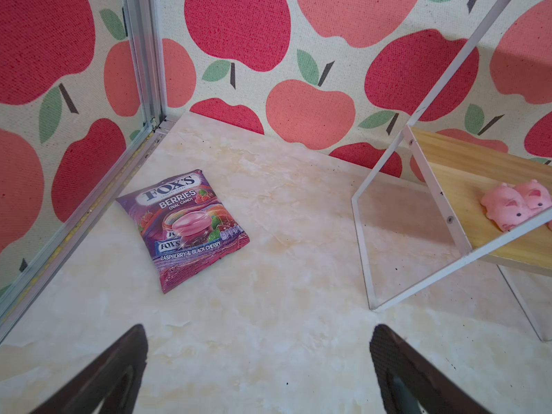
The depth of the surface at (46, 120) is 0.27 m.
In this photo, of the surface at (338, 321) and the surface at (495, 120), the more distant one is the surface at (495, 120).
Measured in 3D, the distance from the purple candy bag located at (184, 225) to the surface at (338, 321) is 0.24 m.
